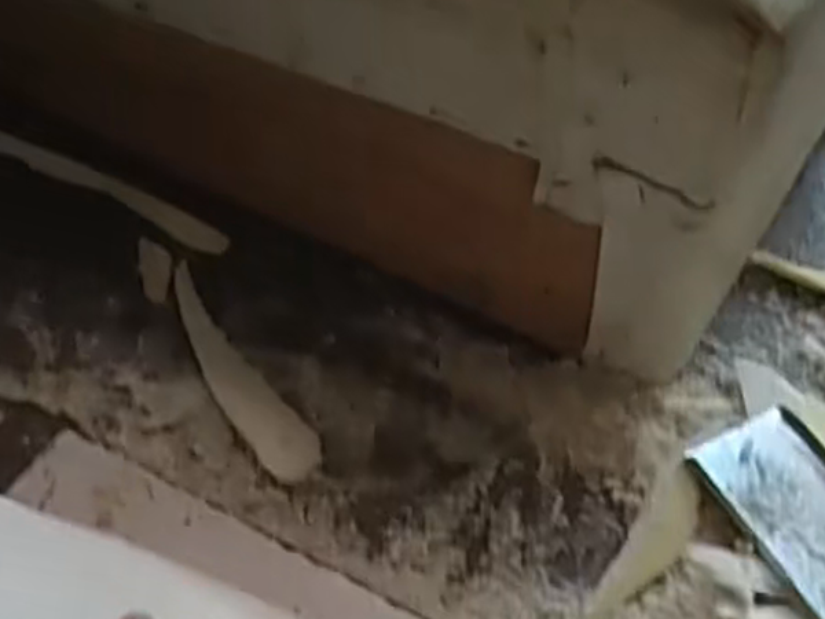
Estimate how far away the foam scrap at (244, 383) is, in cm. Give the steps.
Opposite edges: (174, 274), (319, 464)
Actual size: about 15.3 cm
Apparent size = sqrt((319 - 174)^2 + (464 - 274)^2) = 239 px
Focal length: about 1050 px
Distance from the camera = focal length * actual size / apparent size = 1050 * 15.3 / 239 = 67.2 cm
